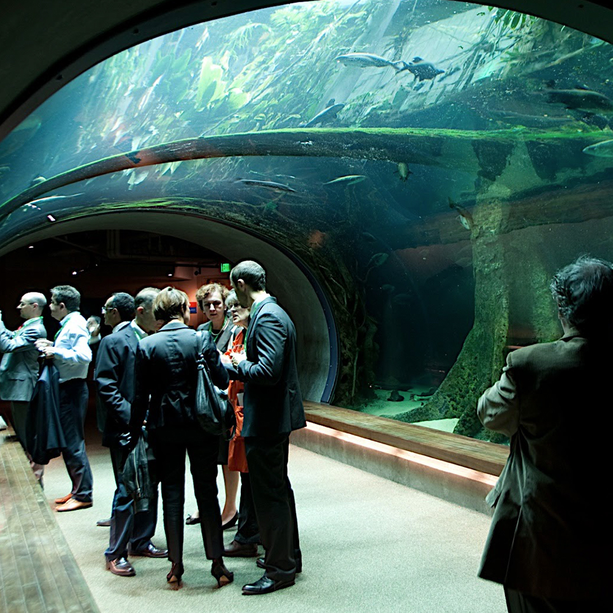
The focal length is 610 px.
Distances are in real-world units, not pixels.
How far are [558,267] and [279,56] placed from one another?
5.17 m

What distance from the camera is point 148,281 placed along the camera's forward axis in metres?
18.7

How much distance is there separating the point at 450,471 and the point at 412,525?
887 millimetres

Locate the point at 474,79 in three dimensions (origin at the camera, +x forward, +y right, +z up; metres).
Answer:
(6.47, 1.77, 2.40)

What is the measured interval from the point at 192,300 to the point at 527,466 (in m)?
16.1

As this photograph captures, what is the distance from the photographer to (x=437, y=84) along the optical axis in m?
6.72

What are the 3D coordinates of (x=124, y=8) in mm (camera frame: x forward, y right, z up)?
(1954, -583, 951)

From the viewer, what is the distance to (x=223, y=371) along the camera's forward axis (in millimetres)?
3906

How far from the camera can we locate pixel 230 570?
4.38m

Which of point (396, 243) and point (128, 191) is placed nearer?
point (128, 191)

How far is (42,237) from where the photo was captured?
39.2ft

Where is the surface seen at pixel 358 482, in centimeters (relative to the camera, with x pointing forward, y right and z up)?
(705, 60, -203)

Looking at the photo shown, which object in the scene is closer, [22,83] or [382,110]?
[22,83]

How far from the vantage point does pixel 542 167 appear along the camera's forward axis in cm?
773

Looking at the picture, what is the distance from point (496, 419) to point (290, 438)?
771cm

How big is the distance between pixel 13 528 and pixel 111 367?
129 centimetres

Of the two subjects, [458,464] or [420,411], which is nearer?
[458,464]

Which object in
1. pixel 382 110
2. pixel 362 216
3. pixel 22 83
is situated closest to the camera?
pixel 22 83

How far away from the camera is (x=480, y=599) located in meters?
3.85

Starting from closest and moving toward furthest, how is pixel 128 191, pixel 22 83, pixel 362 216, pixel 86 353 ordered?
pixel 22 83 < pixel 86 353 < pixel 128 191 < pixel 362 216

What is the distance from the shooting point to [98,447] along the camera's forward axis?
9008 mm

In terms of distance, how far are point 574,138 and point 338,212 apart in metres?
4.48

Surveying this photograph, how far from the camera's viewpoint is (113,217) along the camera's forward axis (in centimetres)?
1095
